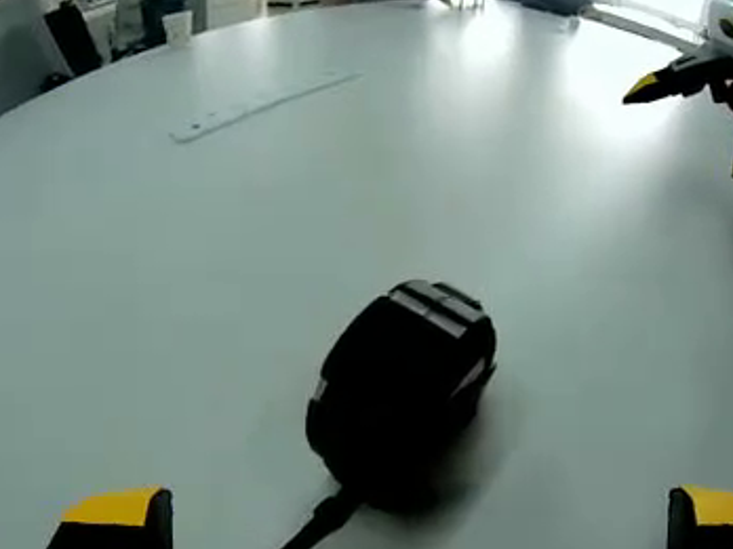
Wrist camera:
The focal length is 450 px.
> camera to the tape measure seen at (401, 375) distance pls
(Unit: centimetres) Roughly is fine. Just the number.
15
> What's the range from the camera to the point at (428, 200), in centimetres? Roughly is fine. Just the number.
37
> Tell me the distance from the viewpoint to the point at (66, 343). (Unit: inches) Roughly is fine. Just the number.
10
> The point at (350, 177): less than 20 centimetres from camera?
No
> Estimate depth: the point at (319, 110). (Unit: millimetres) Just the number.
531
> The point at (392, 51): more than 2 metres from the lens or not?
No
